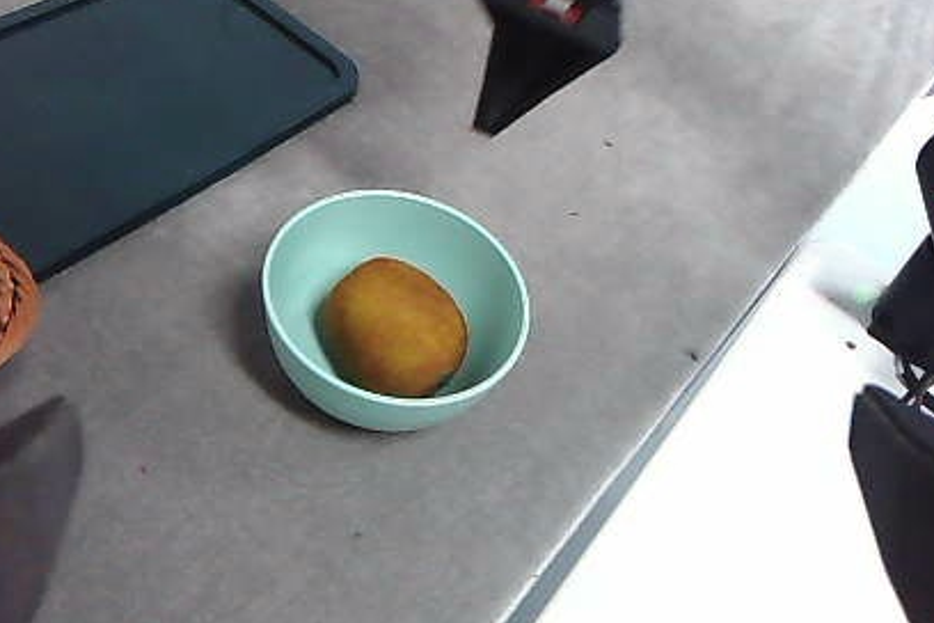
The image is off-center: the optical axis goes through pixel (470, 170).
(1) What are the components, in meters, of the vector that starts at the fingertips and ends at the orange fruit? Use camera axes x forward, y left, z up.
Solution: [0.338, 0.037, -0.038]
